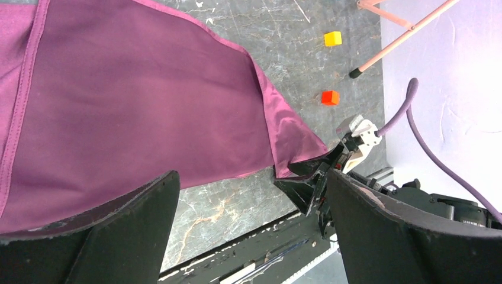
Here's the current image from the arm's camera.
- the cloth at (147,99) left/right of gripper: left
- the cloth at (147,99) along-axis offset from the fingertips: 0.158 meters
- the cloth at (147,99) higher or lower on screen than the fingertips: higher
